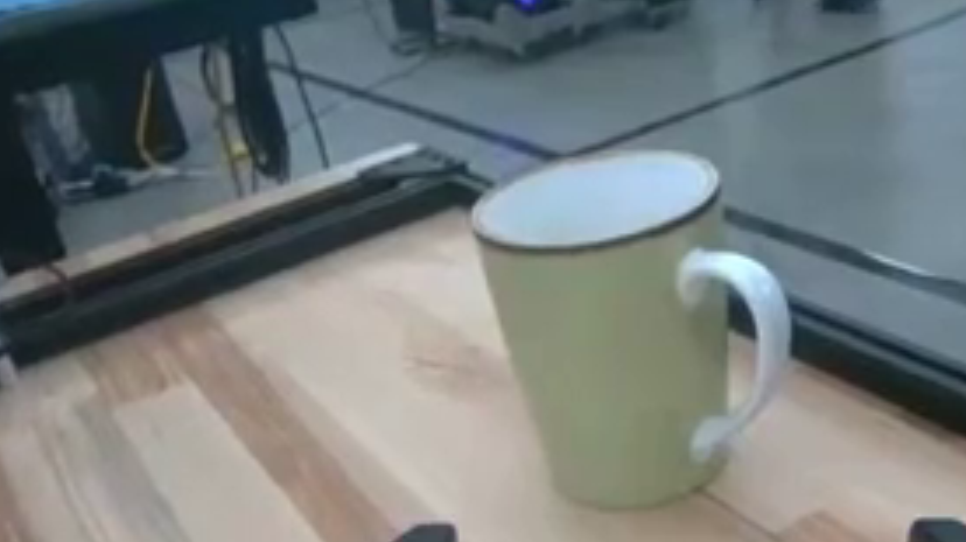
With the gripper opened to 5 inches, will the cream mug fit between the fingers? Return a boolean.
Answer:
true
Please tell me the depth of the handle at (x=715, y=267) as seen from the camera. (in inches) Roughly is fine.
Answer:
15 inches
